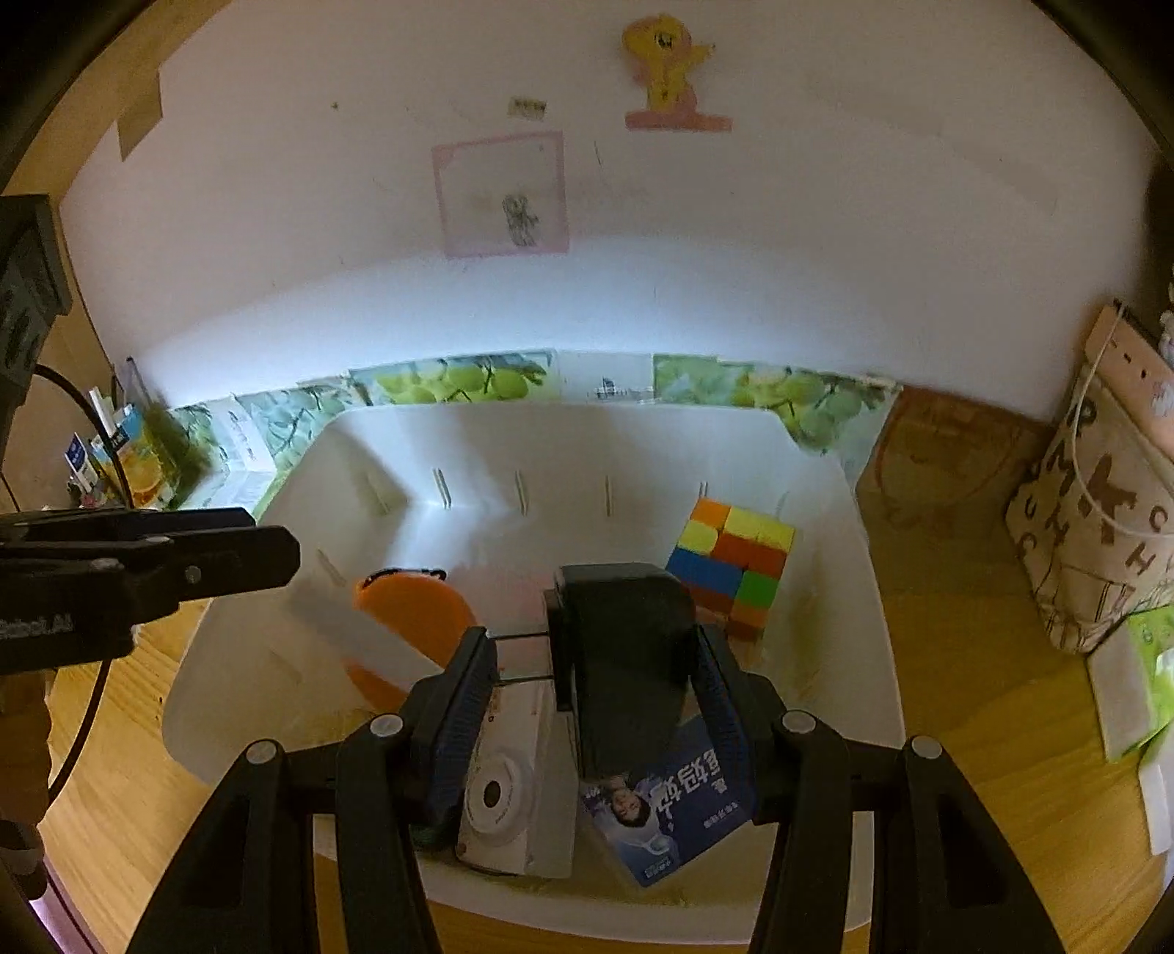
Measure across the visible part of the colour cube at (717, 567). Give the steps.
Actual size ≈ 5.3 cm
Opposite edges: (673, 552), (777, 587)
Apparent size = √((777 − 673)² + (587 − 552)²) = 110 px
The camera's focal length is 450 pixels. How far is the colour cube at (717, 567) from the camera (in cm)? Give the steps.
Distance from the camera = focal length × actual size ÷ apparent size = 450 × 5.3 ÷ 110 = 21.7 cm
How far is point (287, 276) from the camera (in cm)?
22.6
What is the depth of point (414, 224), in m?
0.204
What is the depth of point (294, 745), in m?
0.201
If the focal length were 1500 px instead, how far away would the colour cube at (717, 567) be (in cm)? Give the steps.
Distance from the camera = focal length × actual size ÷ apparent size = 1500 × 5.3 ÷ 110 = 72.3 cm
